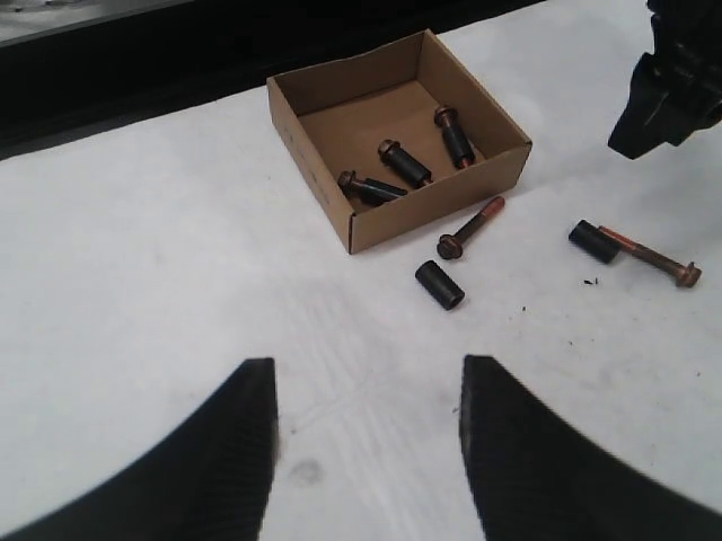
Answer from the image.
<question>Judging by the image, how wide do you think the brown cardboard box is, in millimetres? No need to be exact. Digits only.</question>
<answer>156</answer>
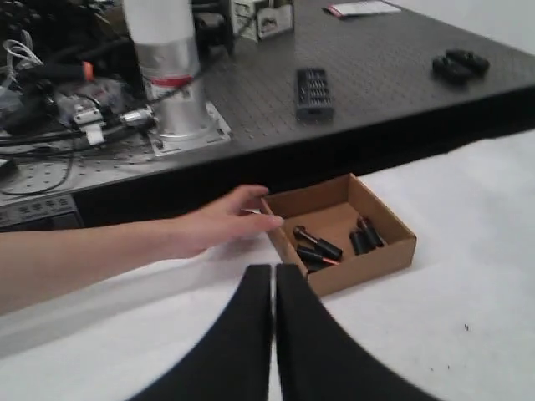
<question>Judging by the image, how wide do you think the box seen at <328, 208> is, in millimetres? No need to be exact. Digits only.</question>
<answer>159</answer>
